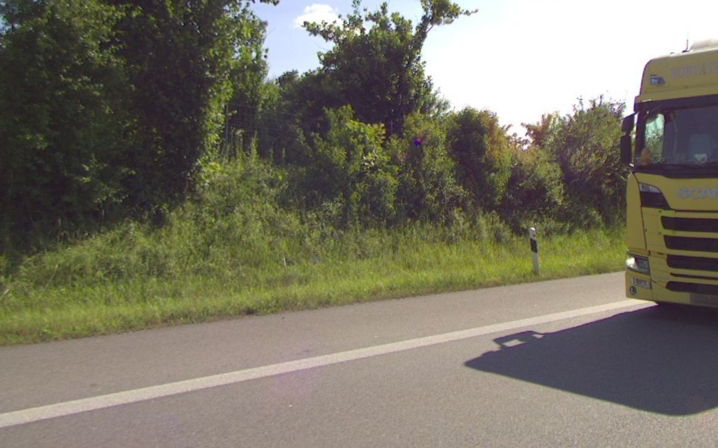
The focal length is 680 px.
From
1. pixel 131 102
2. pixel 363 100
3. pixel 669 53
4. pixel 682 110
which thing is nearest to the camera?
pixel 669 53

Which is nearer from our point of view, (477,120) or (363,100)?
(477,120)

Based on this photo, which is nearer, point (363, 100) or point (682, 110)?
point (682, 110)

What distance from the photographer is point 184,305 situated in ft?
30.4

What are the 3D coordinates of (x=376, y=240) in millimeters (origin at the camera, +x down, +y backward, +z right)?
(353, -15309, 397)

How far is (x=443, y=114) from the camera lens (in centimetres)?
2334

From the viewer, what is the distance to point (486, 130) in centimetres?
1945

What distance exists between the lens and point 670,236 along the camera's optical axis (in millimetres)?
9008

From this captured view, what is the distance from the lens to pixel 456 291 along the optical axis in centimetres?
1128

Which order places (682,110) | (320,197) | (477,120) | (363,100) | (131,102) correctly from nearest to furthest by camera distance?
1. (682,110)
2. (131,102)
3. (320,197)
4. (477,120)
5. (363,100)

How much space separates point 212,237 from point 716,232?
8.52 m

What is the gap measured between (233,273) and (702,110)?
815 centimetres

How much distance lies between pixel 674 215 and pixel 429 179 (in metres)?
8.81

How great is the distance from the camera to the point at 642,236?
9343 millimetres

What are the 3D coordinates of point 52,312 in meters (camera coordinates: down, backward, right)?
(1.17, -9.42, -4.22)

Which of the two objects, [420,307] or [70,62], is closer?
[420,307]

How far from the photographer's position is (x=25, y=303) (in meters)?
9.76

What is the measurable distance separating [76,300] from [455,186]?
415 inches

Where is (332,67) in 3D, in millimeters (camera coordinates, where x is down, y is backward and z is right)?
(-5155, -23174, -899)

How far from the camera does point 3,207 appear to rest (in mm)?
11606

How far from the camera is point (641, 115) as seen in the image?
31.9 ft

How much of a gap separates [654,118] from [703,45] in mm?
1621

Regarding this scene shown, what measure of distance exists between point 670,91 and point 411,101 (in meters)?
12.9
